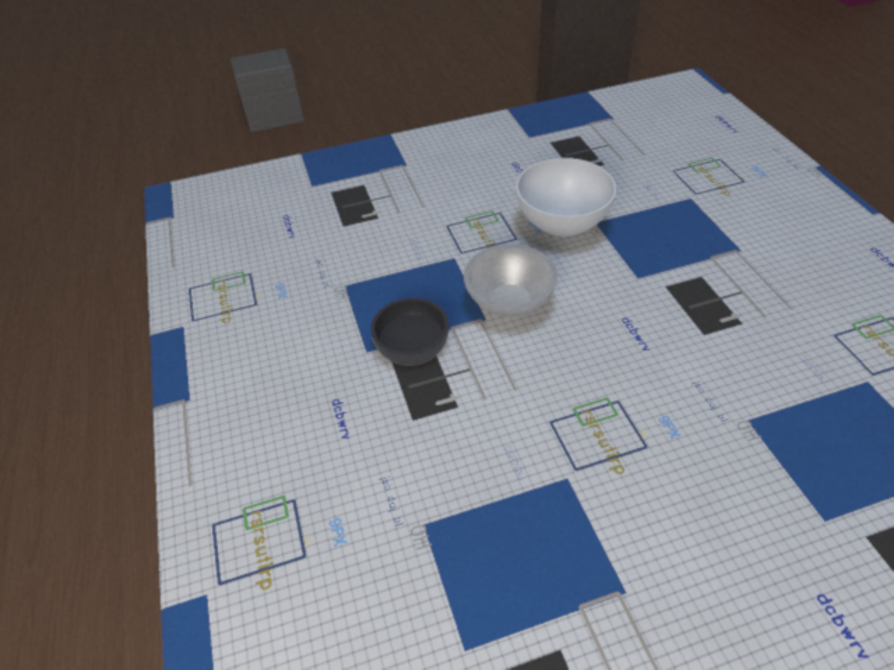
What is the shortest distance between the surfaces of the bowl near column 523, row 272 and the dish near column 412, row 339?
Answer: 1.1 in
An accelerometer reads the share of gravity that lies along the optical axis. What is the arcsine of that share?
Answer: 47 degrees
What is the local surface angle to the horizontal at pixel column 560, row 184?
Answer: 56 degrees
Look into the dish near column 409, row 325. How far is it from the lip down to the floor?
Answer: 0.7 in
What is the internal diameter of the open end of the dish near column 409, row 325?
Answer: 2.6 in
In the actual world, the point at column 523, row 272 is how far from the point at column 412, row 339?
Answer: 5.2 in
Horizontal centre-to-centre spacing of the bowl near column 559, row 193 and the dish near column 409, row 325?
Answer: 9.0 in
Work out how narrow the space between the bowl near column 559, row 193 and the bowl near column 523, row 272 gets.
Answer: 1.5 in
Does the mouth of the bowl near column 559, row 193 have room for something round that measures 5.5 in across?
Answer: no
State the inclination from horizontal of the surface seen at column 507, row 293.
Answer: 0 degrees
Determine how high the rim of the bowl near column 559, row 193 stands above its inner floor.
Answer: 1.8 in
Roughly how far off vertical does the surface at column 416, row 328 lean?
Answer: 90 degrees
